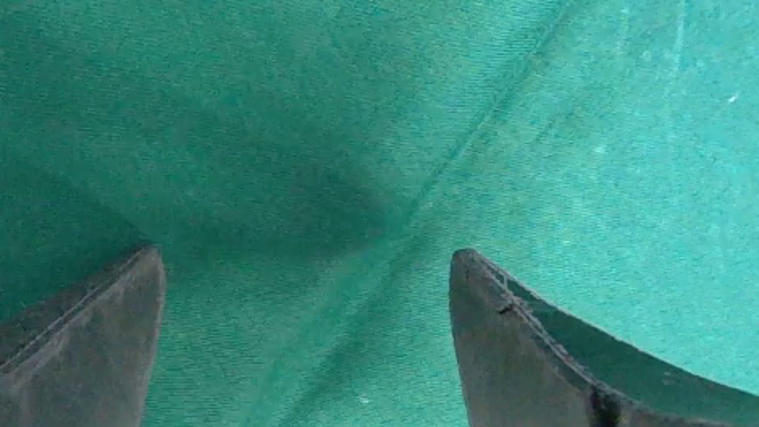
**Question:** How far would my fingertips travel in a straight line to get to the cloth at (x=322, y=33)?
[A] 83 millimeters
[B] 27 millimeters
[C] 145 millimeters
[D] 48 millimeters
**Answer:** D

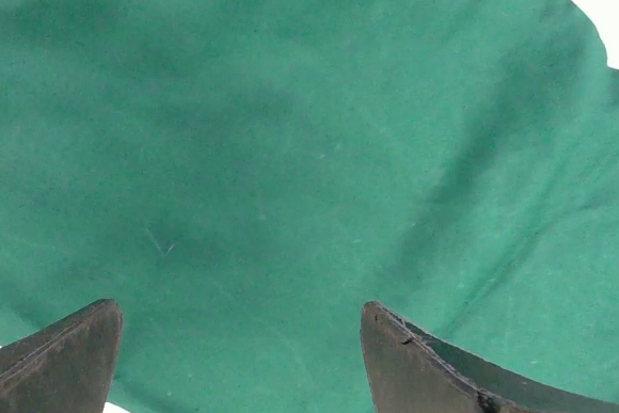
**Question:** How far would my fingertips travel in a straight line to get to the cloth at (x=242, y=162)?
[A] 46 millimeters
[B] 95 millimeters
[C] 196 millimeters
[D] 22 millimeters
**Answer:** B

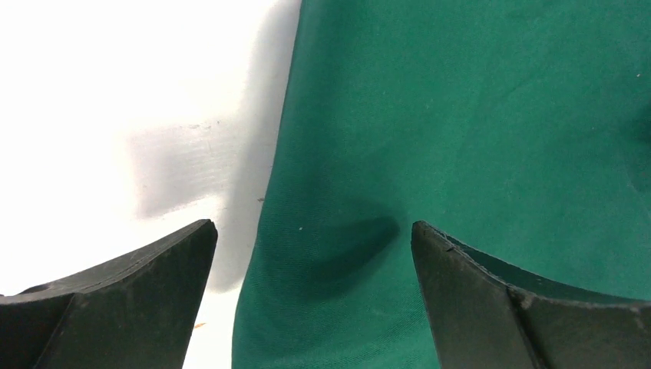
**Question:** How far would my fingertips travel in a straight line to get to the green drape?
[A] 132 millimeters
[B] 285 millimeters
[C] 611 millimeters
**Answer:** A

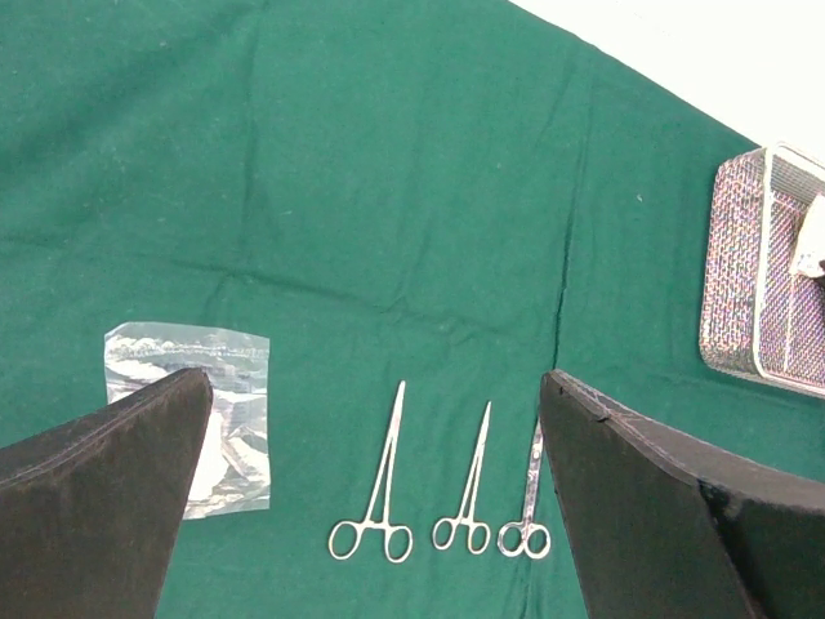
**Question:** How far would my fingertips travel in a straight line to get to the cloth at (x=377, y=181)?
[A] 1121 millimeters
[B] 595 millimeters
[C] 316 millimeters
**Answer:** C

